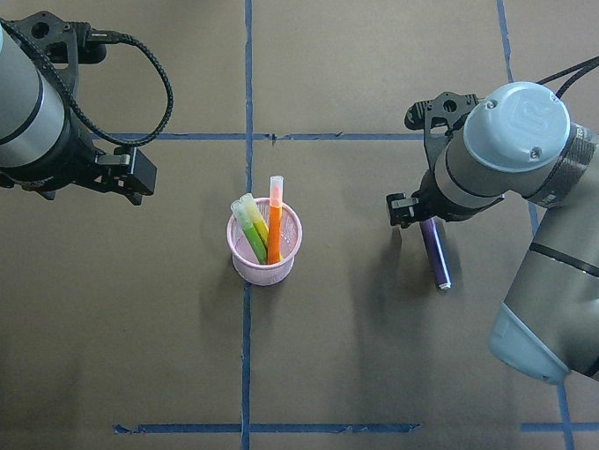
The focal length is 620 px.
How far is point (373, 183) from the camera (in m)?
0.872
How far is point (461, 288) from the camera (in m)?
0.821
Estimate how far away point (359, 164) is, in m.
0.885
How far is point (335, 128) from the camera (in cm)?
90.2
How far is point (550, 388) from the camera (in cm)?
77.5
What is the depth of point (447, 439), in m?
0.757
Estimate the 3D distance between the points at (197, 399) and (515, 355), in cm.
39.1
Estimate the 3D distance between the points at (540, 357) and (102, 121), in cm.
65.3
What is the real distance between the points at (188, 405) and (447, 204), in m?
0.396
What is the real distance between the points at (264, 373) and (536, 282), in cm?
36.5
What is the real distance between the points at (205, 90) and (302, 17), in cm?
20.1
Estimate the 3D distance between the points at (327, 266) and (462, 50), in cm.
41.2
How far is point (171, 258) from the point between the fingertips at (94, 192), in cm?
22.0
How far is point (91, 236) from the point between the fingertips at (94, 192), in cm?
22.5
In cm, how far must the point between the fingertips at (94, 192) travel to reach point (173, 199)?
23.0
